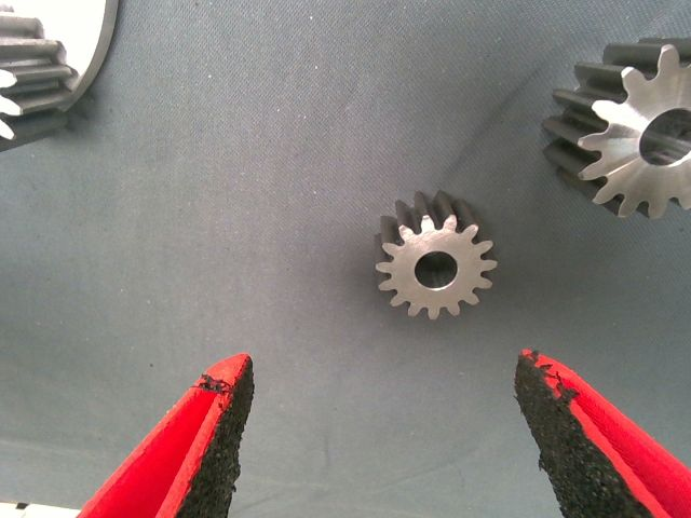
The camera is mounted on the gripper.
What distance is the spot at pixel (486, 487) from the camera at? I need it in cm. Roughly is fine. Maybe 22 cm.
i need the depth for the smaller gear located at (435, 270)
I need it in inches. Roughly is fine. Depth: 6 in.
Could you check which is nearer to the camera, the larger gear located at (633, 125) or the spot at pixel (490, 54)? That's the larger gear located at (633, 125).
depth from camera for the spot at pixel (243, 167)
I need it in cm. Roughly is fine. The camera is 15 cm from the spot at pixel (243, 167).
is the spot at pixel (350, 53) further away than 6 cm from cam Yes
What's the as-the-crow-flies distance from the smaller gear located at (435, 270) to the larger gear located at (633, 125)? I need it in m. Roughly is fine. I get 0.07 m.
